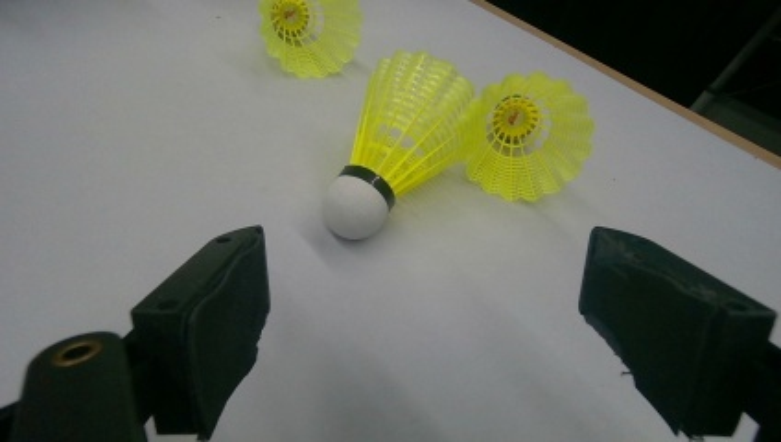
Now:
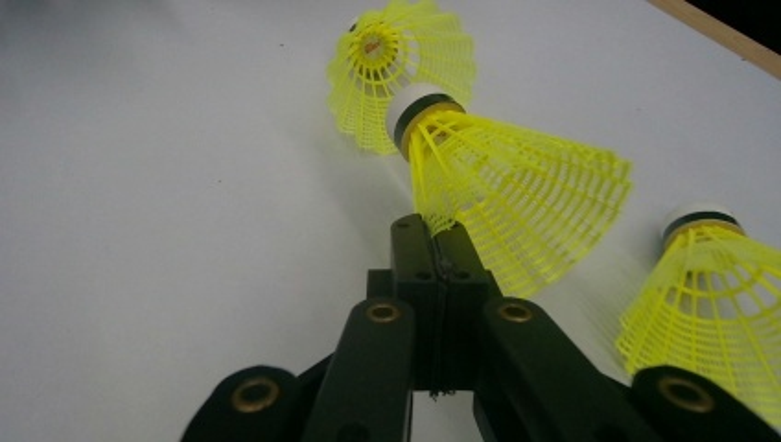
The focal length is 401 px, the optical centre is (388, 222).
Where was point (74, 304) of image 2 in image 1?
[75, 144]
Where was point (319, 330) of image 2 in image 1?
[262, 162]
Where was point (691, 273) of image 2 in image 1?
[512, 140]
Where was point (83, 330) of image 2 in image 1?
[85, 156]
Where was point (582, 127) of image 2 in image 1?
hidden
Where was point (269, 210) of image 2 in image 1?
[220, 104]
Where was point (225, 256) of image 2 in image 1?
[189, 125]
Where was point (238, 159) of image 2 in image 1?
[192, 77]
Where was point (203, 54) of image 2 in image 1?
[155, 18]
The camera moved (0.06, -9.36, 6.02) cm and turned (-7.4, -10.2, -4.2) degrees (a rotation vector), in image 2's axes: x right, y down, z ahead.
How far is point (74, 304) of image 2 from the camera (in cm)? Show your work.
Same point in image 1: (75, 144)
Lens distortion: small
Corrected for the turn = (75, 144) rotated by (7.4, 10.2, 4.2) degrees = (176, 82)
Parallax in y = 82 - 304 = -222 px
Pixels from centre = 82 - 222 = -140 px
Depth = (focal length * move down - pixels from centre * move ahead) / parallax = (401 * (-9.36) - (-140) * 6.02) / (-222) = (-3753.36 - (-842.8)) / (-222) = -2910.56 / (-222) = 13.1 cm
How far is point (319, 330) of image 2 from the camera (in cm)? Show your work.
Same point in image 1: (262, 162)
Lens distortion: small
Corrected for the turn = (262, 162) rotated by (7.4, 10.2, 4.2) degrees = (341, 104)
Parallax in y = 104 - 330 = -226 px
Pixels from centre = 104 - 222 = -118 px
Depth = (focal length * move down - pixels from centre * move ahead) / parallax = (401 * (-9.36) - (-118) * 6.02) / (-226) = (-3753.36 - (-710.36)) / (-226) = -3043 / (-226) = 13.5 cm
